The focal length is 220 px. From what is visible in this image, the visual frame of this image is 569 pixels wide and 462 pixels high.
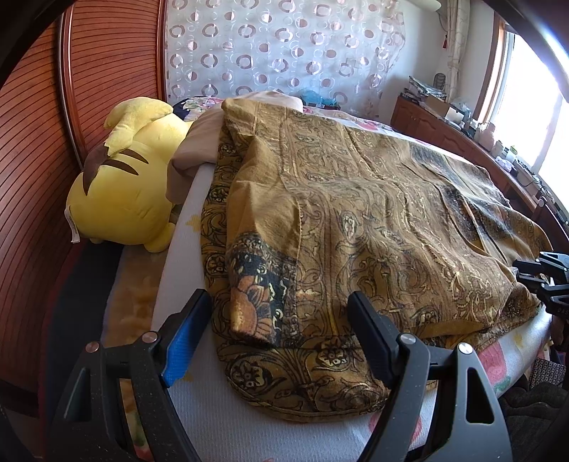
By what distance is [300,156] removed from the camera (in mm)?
188

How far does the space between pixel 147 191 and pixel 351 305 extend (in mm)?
374

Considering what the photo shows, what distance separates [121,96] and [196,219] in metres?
0.844

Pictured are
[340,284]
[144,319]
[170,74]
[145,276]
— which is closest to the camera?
[340,284]

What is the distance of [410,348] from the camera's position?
0.062 m

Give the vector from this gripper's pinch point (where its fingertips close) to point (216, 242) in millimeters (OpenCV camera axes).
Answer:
(-41, -32, 10)

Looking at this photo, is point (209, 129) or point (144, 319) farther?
point (144, 319)

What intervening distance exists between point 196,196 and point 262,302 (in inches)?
4.63

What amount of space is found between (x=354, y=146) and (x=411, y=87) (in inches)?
85.21

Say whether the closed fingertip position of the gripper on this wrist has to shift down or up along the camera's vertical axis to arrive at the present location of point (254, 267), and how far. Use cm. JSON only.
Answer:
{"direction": "up", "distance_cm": 2.1}

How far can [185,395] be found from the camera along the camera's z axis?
0.080m

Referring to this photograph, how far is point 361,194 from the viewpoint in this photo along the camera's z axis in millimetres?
162

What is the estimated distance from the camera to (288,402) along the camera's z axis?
80 mm

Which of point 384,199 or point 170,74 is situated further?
point 170,74

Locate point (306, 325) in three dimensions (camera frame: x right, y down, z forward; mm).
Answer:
(13, 42, 99)

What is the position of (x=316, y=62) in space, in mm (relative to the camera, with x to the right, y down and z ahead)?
(332, -1563, 1468)

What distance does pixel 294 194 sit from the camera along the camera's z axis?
0.482 feet

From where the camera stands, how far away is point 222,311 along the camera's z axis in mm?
109

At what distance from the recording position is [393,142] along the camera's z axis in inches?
10.29

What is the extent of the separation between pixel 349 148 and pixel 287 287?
0.182m

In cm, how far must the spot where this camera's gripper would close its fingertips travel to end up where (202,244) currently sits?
6.0

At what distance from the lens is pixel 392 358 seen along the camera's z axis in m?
0.062

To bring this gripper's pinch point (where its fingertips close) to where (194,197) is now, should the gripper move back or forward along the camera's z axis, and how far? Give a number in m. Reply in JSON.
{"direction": "forward", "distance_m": 0.041}

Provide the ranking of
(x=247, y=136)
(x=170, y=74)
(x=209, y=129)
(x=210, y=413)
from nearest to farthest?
(x=210, y=413) → (x=247, y=136) → (x=209, y=129) → (x=170, y=74)

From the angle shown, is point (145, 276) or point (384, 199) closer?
point (384, 199)

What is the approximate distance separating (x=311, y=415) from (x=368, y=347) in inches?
1.76

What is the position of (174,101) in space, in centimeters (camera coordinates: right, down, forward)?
(-97.6, -127.8, 158.9)
